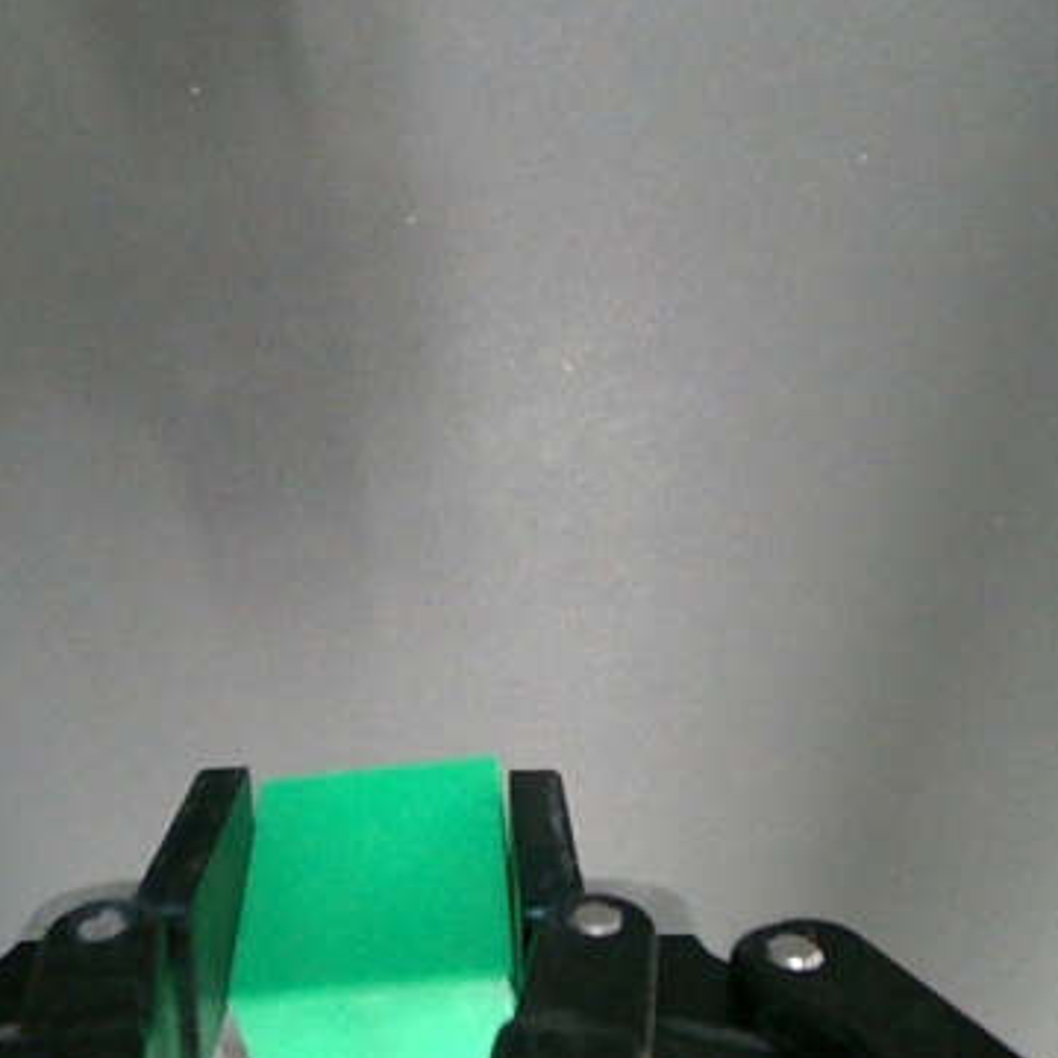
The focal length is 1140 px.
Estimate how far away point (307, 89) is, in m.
0.231
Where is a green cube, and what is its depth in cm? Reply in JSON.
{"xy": [374, 953], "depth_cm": 12.9}
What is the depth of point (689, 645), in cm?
33.0
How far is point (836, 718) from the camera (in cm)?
35.2
